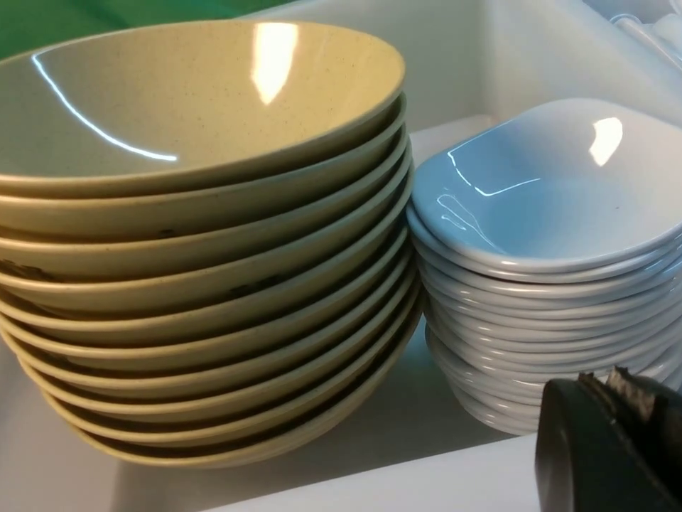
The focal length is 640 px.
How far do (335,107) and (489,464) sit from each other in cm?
21.1

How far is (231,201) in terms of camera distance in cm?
20.0

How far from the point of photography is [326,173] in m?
0.216

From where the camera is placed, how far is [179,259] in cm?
20.5

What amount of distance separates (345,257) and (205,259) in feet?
0.173

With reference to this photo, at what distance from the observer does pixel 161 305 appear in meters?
0.216

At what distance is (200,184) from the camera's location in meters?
0.193

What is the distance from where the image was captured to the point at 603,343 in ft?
0.806

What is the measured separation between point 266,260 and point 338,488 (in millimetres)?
76

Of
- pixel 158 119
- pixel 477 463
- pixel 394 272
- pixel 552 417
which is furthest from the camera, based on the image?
pixel 158 119

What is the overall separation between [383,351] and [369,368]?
0.011 metres

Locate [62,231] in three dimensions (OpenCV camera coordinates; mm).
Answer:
(-87, -8, 204)

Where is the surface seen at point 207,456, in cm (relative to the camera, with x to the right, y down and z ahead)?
(-5.2, 7.9, 25.2)

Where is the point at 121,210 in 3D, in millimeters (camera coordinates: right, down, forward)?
(-66, -13, 194)

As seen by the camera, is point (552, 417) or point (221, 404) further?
point (221, 404)

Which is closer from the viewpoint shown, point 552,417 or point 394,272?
point 552,417

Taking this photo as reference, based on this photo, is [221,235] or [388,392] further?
[388,392]

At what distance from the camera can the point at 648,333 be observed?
0.250 metres

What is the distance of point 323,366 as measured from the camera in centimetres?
25.3

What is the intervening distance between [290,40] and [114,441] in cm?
23.1

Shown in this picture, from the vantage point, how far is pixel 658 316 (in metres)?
0.251

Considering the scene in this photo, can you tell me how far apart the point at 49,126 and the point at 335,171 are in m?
0.190

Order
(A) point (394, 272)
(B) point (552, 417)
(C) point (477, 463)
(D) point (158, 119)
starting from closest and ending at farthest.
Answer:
(B) point (552, 417) → (C) point (477, 463) → (A) point (394, 272) → (D) point (158, 119)
